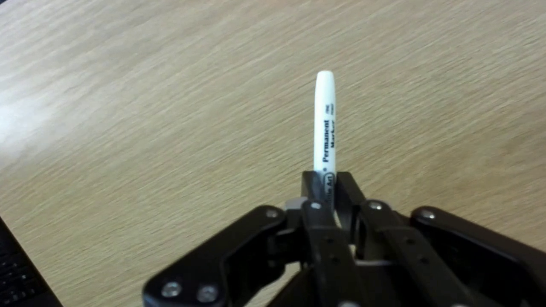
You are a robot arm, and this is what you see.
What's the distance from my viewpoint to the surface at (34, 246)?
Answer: Roughly 297 millimeters.
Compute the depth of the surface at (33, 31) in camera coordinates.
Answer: Maybe 255 millimeters.
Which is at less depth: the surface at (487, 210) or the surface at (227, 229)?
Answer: Pretty sure it's the surface at (227, 229).
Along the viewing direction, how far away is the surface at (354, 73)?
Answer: 252 millimeters or so.
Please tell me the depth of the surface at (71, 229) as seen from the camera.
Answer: The depth is 292 millimeters.
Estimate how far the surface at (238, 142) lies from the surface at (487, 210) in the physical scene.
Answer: Around 223 millimeters, point to point.
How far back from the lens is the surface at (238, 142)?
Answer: Its depth is about 268 millimeters.
